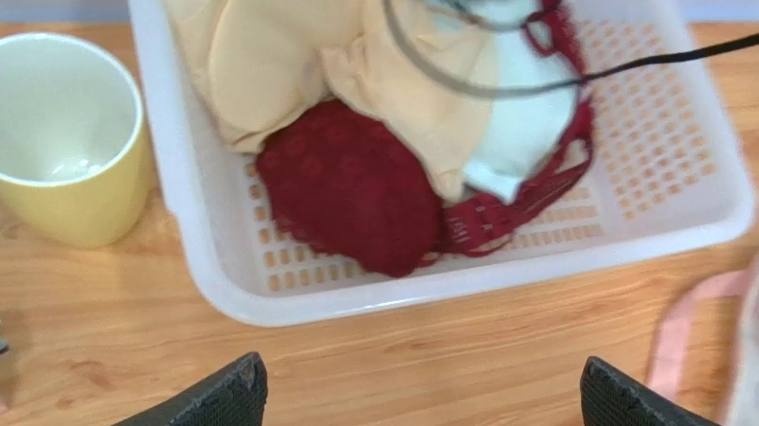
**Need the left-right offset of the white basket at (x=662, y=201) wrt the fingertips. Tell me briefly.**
It comes to 16.9 centimetres right.

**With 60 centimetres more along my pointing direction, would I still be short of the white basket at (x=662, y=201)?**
No.

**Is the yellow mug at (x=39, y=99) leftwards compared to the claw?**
Yes.

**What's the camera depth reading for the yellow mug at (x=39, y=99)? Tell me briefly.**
The depth is 31.5 centimetres.

